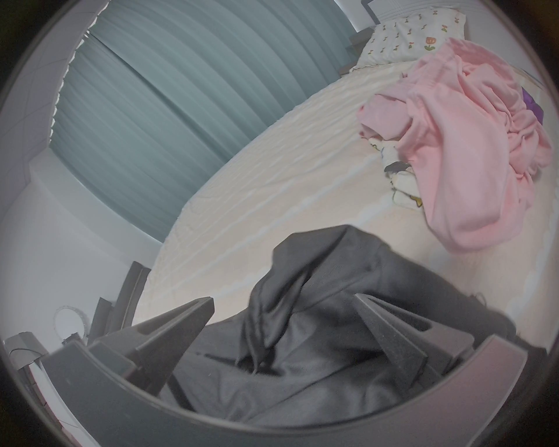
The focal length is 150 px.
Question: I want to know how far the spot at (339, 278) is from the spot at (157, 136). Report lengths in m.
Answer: 1.719m

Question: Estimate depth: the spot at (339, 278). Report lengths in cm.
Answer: 11.8cm

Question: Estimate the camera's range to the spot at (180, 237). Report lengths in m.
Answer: 0.639m

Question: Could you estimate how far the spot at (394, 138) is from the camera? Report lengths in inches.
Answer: 5.6in

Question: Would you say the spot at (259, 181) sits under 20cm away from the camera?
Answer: no

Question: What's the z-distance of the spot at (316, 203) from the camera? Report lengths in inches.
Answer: 8.1in

